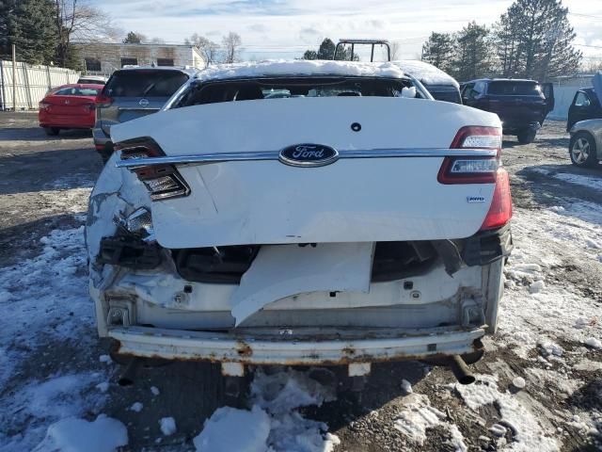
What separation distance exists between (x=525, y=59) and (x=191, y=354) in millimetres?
55358

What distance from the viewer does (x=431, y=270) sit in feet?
7.47

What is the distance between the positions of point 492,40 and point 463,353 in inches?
2146

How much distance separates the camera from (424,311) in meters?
2.28

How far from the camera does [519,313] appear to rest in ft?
11.9

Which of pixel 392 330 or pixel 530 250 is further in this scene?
pixel 530 250

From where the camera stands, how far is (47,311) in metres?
3.57

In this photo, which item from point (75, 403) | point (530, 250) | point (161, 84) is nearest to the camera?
point (75, 403)

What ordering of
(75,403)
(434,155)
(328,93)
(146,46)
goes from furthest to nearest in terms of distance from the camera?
(146,46), (328,93), (75,403), (434,155)

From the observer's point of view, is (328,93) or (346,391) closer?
(346,391)

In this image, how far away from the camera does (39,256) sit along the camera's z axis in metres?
4.64

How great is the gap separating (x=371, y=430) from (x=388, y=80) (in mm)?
2193

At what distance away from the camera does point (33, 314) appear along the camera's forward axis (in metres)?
3.52

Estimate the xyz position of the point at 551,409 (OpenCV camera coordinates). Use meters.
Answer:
(1.29, 0.94, 2.57)

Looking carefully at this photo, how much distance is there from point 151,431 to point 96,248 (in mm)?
921

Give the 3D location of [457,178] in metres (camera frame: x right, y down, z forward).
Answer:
(0.66, -0.20, 2.11)

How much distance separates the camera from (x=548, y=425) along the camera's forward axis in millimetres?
2439

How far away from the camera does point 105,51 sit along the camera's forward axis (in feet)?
174

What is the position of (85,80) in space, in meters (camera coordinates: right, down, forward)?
(-12.08, -8.14, 27.91)

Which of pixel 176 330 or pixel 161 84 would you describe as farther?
pixel 161 84

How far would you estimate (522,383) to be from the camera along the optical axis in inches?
109

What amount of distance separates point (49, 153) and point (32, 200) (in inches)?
198

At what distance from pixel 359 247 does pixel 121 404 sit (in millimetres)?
1498
